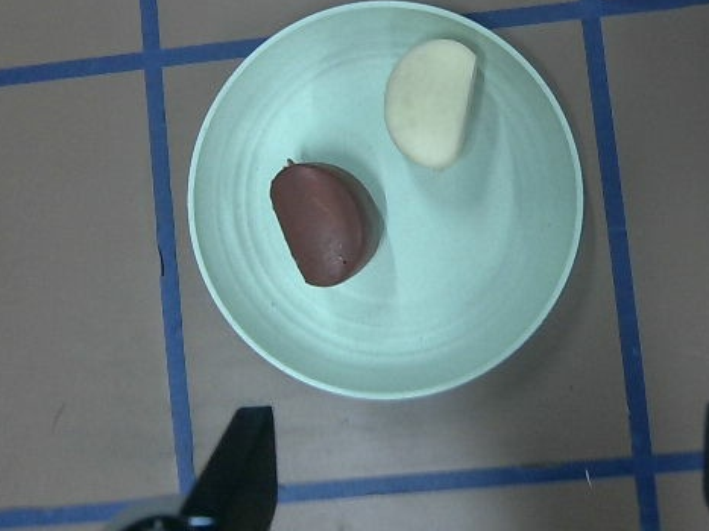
The plate at (468, 269) — how far ahead of the fingertips along the approach axis, in cm? ~21.0 centimeters
Is the gripper pointing at the plate at (468, 269) tightly enough, meaning within 0.8 centimeters? no
